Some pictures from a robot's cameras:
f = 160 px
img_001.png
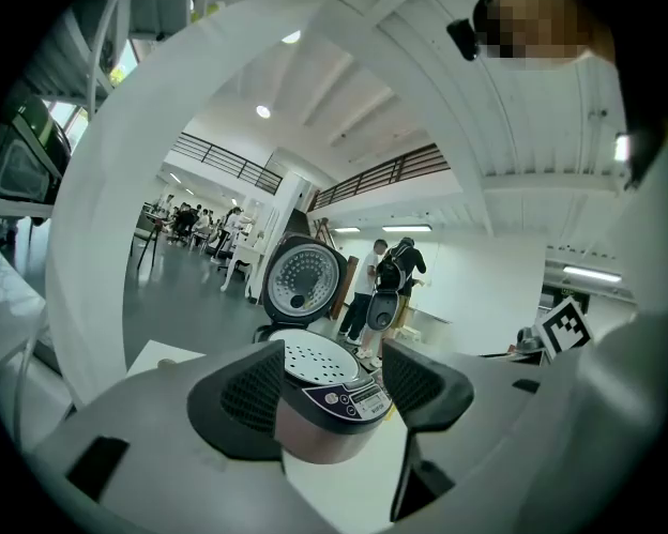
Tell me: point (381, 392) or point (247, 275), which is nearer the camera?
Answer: point (381, 392)
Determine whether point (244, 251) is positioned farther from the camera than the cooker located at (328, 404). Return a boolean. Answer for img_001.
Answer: True
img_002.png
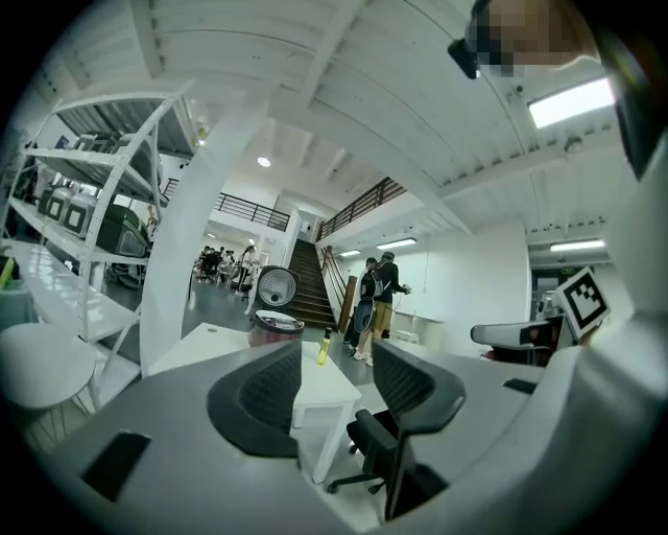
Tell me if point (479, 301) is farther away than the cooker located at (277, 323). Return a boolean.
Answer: True
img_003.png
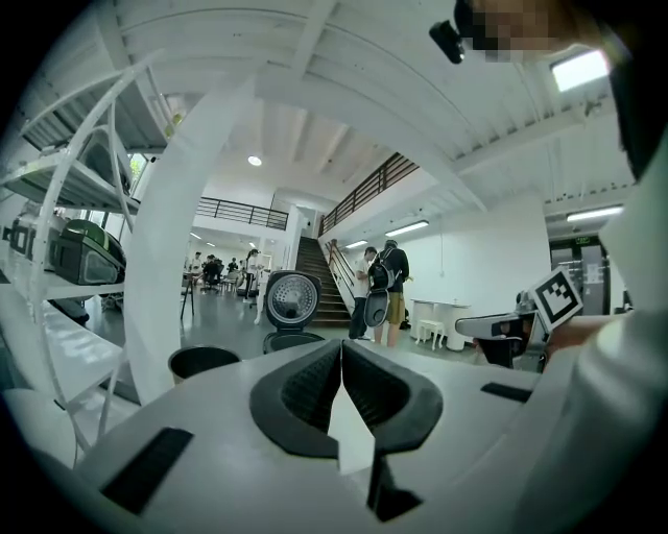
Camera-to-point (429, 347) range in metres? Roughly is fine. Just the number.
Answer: 2.2
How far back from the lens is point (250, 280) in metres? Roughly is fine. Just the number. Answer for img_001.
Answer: 2.3
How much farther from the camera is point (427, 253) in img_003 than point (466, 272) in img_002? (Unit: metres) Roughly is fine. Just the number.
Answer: 0.8
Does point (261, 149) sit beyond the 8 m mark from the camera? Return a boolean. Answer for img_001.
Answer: False
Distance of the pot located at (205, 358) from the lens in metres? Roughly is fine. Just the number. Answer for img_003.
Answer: 0.4
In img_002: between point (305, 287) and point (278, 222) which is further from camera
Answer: point (278, 222)
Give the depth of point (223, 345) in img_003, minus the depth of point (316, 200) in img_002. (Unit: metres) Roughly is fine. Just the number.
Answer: -5.0
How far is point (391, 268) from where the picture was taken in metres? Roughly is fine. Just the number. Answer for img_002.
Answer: 2.1
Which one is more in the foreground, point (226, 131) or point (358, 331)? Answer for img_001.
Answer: point (358, 331)
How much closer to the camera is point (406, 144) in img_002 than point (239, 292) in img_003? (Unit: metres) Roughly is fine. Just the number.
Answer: 2.7
